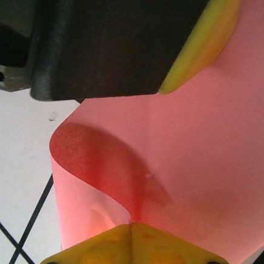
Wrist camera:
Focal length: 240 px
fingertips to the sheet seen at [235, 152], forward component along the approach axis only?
13 millimeters.
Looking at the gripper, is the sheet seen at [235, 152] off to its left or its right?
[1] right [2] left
1
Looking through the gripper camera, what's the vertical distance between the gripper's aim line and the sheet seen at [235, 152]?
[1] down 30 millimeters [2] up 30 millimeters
2
